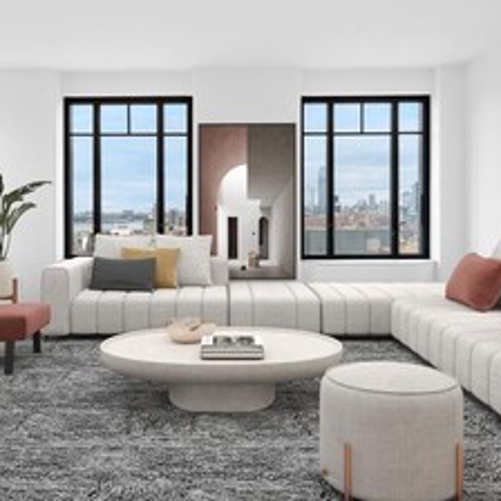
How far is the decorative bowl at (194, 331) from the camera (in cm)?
442.6
